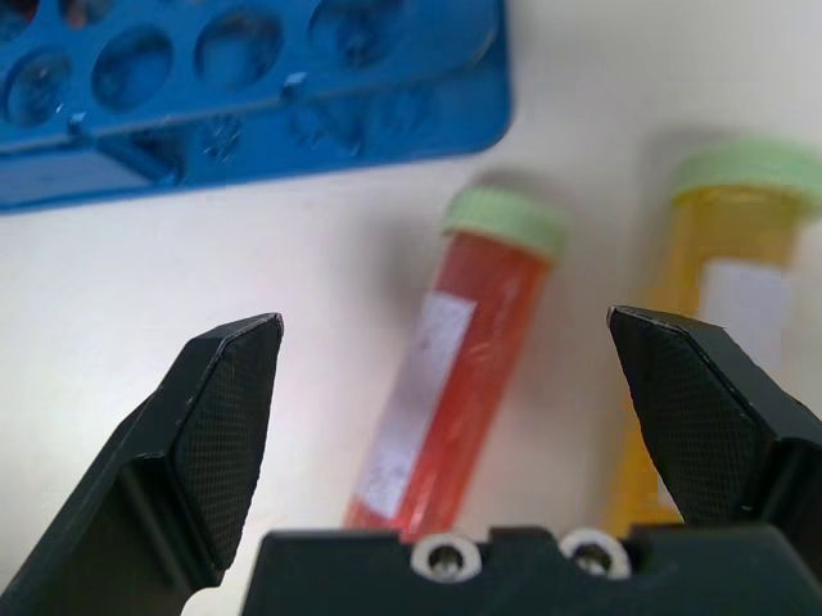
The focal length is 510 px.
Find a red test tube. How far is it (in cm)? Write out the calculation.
Position in the image: (451, 386)
Edge pixels: (409, 351), (508, 384)
Size in the image = √((508 − 409)² + (384 − 351)²) = 104 px
Real size ≈ 2.6 cm
Depth = focal length × real size ÷ size in the image = 510 × 2.6 ÷ 104 = 12.8 cm
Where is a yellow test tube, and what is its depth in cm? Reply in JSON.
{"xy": [719, 282], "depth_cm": 11.4}
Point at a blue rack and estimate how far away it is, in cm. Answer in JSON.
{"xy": [387, 109], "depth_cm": 15.5}
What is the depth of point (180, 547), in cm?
6.6
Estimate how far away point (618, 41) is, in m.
0.149
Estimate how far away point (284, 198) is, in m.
0.173
